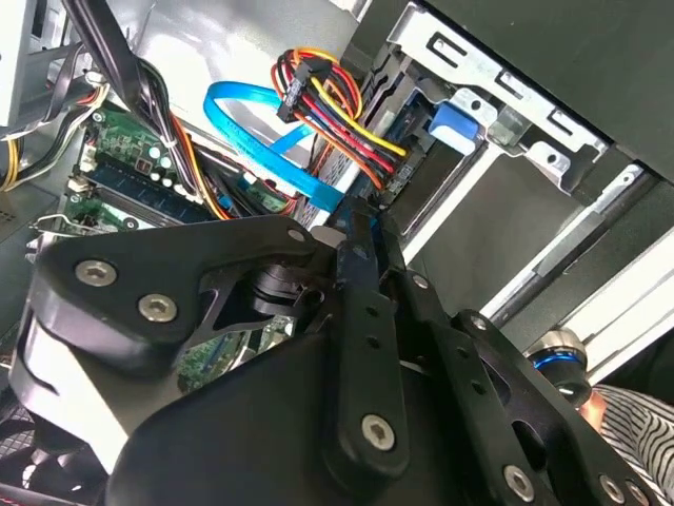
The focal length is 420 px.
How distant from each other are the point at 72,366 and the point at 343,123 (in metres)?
0.116

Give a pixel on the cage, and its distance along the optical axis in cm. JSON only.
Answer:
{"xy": [496, 117], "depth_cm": 14.2}

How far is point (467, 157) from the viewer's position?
0.514ft

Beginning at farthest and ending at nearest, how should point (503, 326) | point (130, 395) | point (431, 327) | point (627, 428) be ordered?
point (627, 428)
point (503, 326)
point (431, 327)
point (130, 395)

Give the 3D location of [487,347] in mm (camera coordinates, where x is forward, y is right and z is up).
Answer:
(109, 40, -25)

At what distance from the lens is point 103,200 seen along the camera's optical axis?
311mm

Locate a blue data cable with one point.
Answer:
[263,142]

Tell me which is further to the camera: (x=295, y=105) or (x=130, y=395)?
(x=295, y=105)

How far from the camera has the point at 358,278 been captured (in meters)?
0.107

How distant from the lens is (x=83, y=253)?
0.073 m

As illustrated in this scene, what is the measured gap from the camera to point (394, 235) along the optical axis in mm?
146

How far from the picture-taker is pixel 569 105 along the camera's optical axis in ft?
0.408

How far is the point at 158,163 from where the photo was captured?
300mm

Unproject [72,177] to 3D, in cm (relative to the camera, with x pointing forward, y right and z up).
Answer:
(31.9, -20.2, 5.7)

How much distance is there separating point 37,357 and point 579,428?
10.8 cm

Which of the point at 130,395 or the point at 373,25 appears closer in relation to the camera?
the point at 130,395

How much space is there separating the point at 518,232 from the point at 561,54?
0.096 m

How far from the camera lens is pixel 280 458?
0.199 feet

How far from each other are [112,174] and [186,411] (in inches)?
10.96
